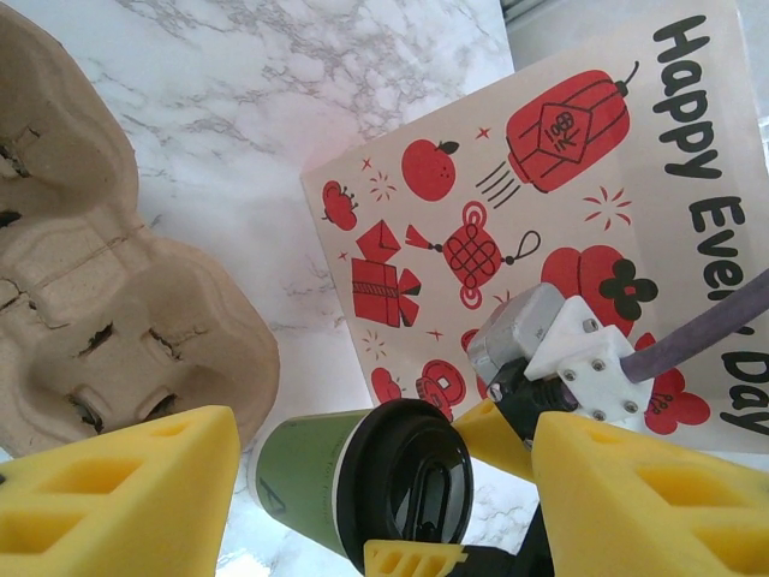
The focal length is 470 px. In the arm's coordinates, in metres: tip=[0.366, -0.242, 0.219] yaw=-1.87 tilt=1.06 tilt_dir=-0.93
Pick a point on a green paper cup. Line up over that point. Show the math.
Green paper cup: pixel (353, 477)
Where the gripper would land: (107, 418)
Error right in the picture ≈ 0.086 m
Error up in the picture ≈ -0.025 m
Picture right, in the arm's axes = (cos(yaw), sin(yaw)) = (cos(-1.87), sin(-1.87)) = (-0.295, -0.956)
Picture up, in the arm's axes = (-sin(yaw), cos(yaw)) = (0.956, -0.295)
Move = error right × picture right + error up × picture up = 0.086 × (-0.295, -0.956) + (-0.025) × (0.956, -0.295) = (-0.049, -0.075) m
Goal = tip + move = (0.366, -0.242) + (-0.049, -0.075) = (0.317, -0.317) m
Distance to move = √((-0.049)² + (-0.075)²) = 0.090 m
Lined up already (within 0.02 m)? 0.090 ≥ 0.02, so no
